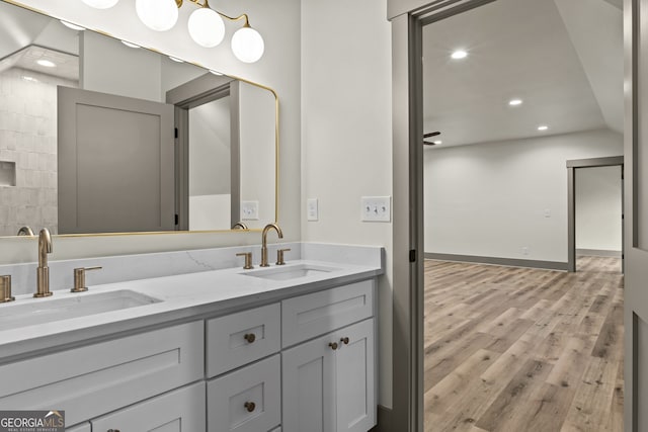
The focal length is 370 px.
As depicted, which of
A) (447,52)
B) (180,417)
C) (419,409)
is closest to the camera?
(180,417)

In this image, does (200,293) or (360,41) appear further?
(360,41)

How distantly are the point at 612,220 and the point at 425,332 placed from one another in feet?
27.7

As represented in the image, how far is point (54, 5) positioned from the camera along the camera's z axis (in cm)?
130

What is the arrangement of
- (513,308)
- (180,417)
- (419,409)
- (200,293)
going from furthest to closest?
1. (513,308)
2. (419,409)
3. (200,293)
4. (180,417)

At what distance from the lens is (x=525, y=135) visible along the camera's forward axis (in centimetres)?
692

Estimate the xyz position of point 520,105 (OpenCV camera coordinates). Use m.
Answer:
(2.68, -1.50, 5.07)

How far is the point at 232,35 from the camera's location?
72.6 inches

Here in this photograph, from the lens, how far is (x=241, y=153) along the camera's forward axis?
192 centimetres

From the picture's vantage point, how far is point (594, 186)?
30.5 ft

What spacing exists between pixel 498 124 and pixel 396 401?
18.8ft

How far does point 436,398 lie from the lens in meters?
2.16

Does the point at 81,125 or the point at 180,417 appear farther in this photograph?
the point at 81,125

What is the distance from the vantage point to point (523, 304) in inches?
172

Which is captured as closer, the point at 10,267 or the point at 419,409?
the point at 10,267

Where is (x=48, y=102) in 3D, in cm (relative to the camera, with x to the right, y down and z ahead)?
(-95, -39, 129)

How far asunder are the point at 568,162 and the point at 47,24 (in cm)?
758

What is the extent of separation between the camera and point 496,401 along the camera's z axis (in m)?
2.12

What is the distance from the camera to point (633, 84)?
0.83 metres

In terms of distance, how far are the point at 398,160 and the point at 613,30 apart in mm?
2113

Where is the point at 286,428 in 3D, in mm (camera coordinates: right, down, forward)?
(-132, 740, 1297)

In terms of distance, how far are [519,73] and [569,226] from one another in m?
3.92

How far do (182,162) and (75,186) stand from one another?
1.42 ft
